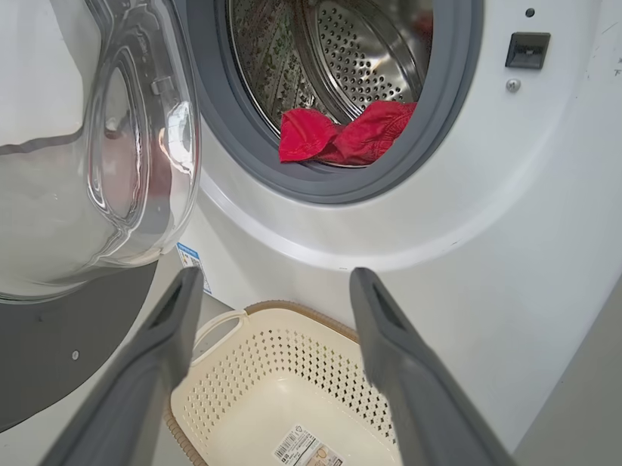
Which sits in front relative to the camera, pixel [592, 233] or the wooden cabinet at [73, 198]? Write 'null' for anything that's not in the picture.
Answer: null
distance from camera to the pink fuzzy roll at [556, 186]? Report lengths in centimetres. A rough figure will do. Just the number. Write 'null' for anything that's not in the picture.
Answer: null
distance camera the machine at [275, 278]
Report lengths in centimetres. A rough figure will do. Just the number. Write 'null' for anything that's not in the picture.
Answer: 53
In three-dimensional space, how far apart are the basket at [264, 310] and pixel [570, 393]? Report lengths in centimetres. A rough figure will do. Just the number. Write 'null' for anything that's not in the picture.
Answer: 45
